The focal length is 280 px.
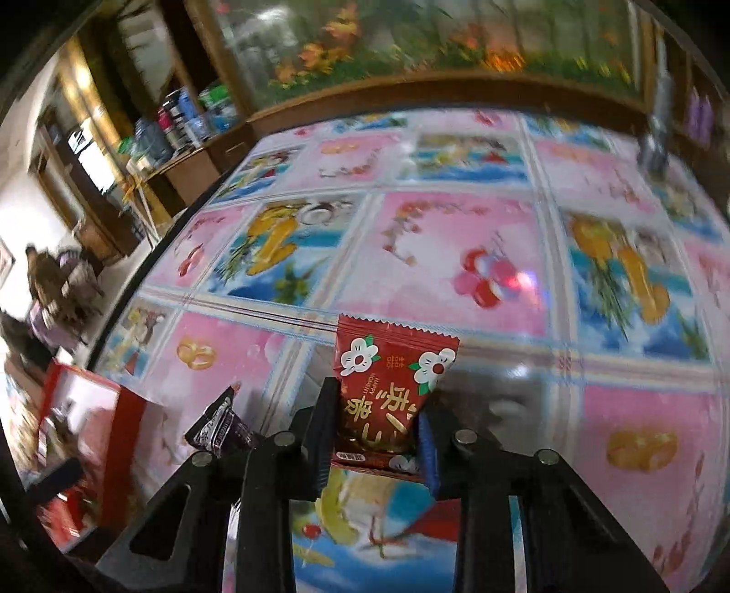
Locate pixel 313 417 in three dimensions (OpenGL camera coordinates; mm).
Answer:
(-20, -35, -89)

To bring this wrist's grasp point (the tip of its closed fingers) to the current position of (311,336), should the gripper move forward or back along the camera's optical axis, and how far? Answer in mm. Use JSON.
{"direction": "forward", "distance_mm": 34}

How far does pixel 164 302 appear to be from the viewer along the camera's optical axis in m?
0.233

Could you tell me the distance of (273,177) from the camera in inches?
12.78

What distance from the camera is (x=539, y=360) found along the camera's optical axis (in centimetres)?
12.0

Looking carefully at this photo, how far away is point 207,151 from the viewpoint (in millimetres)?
1012

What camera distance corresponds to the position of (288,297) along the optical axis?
18.6 centimetres

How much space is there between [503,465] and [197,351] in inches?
8.07

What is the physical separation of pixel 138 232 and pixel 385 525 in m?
4.159

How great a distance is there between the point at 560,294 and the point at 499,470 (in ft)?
0.392

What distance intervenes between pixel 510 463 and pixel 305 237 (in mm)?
211

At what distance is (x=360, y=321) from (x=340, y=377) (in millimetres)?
26

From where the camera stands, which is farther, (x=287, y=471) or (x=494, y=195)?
(x=494, y=195)

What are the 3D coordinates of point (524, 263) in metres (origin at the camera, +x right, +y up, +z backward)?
(0.096, 0.032, -0.156)

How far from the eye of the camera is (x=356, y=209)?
0.748 ft

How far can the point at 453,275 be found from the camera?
0.164 m

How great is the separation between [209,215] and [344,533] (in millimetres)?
382

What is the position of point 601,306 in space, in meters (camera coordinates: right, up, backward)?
(0.135, 0.004, -0.125)

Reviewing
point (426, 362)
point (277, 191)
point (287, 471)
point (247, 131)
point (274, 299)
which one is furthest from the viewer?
point (247, 131)

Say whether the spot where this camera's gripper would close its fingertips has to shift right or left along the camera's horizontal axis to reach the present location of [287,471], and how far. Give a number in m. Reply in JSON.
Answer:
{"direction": "left", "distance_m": 0.025}

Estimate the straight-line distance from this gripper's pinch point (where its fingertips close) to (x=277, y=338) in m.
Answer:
0.075

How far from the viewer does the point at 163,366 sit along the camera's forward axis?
0.597ft

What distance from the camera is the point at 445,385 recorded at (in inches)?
5.00

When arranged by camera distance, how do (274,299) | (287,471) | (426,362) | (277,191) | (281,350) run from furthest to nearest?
(277,191) > (274,299) > (281,350) > (426,362) > (287,471)

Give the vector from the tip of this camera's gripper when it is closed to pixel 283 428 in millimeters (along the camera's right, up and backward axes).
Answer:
(-48, -24, -4)

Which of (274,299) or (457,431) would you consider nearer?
(457,431)

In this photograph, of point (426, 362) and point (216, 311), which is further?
point (216, 311)
